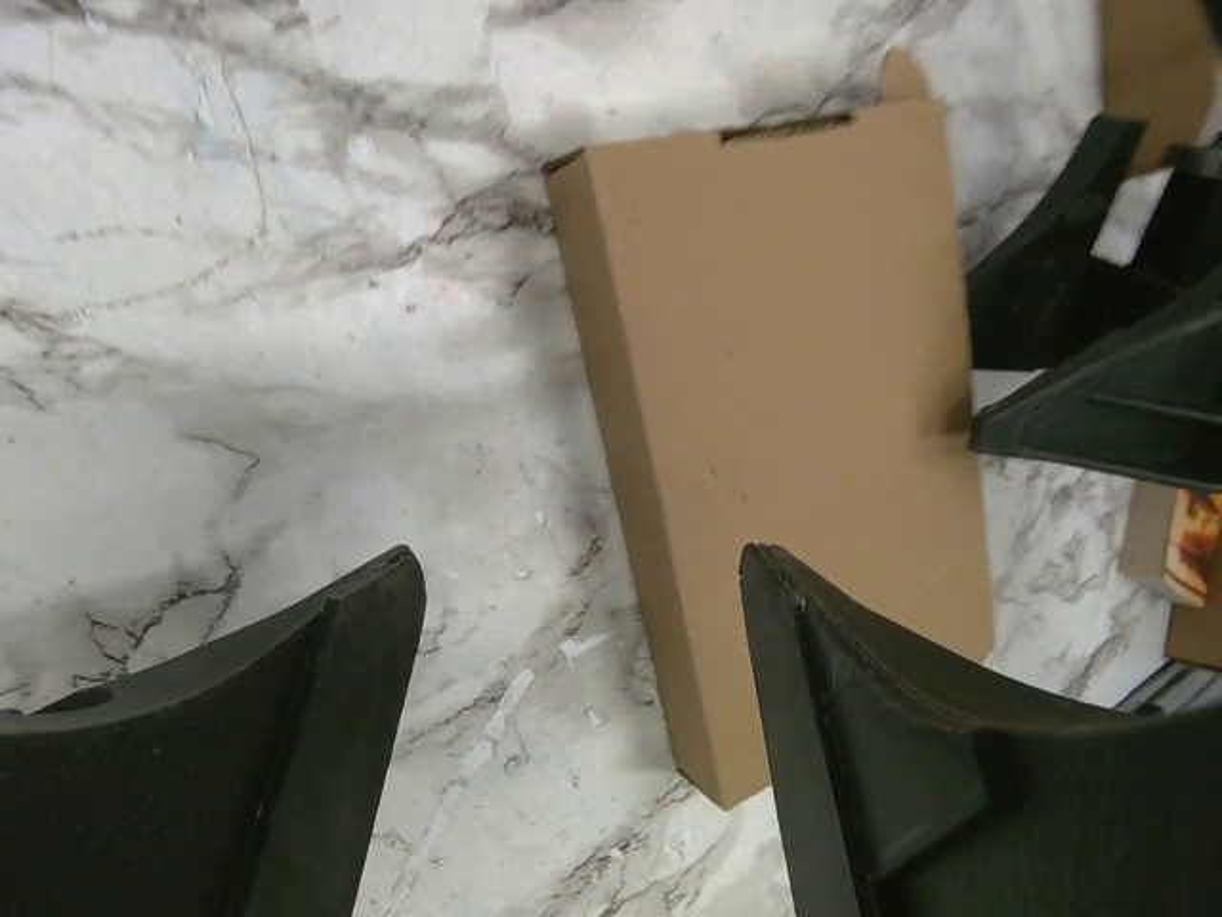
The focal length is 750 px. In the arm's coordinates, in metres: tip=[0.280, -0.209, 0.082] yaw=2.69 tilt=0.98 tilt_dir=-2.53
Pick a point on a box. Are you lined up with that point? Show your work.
Box: pixel (766, 276)
Spot straight below the gripper: (444, 524)
Gap right in the image ≈ 0.081 m
Gap up in the image ≈ 0.068 m
Image right, in the arm's axes = (cos(yaw), sin(yaw)) = (cos(2.69), sin(2.69)) = (-0.900, 0.436)
Image up, in the arm's axes = (-sin(yaw), cos(yaw)) = (-0.436, -0.900)
Move = gap right · image right + gap up · image up = 0.081 · (-0.900, 0.436) + 0.068 · (-0.436, -0.900) = (-0.103, -0.026) m
Target = tip + move = (0.280, -0.209) + (-0.103, -0.026) = (0.177, -0.235) m
Length of the move = √((-0.103)² + (-0.026)²) = 0.106 m
Lined up (within 0.02 m)? 0.106 ≥ 0.02, so no
